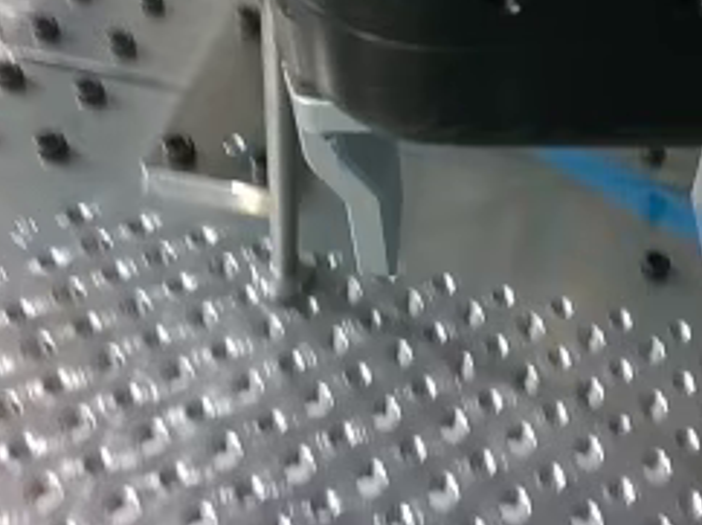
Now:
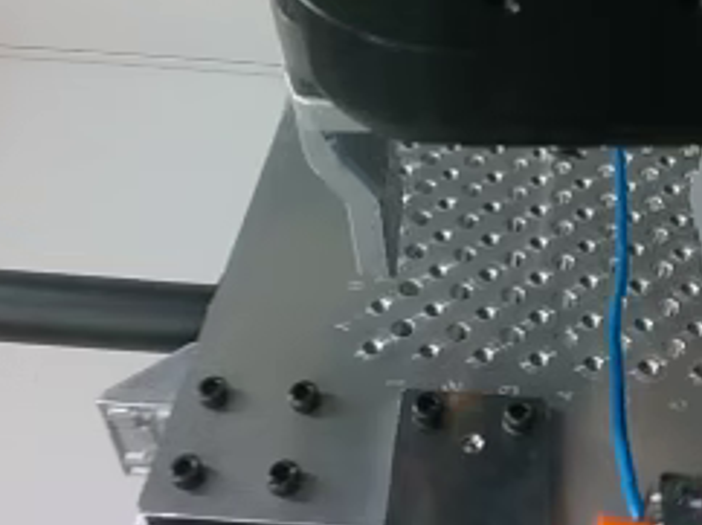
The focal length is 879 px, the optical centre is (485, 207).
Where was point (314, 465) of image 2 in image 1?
[145, 44]
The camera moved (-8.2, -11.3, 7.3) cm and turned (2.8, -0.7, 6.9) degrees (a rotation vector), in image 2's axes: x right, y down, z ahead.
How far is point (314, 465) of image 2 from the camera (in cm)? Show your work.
In image 1: (145, 44)
Lens distortion: small
With the camera's turn undone = (145, 44) rotated by (-2.8, 0.7, -6.9) degrees = (145, 129)
Parallax in y = 129 - 465 = -336 px
Pixels from centre = 129 - 207 = -78 px
Depth = (focal length * move down - pixels from centre * move ahead) / parallax = (879 * (-11.3) - (-78) * 7.3) / (-336) = (-9932.7 - (-569.4)) / (-336) = -9363.3 / (-336) = 27.9 cm
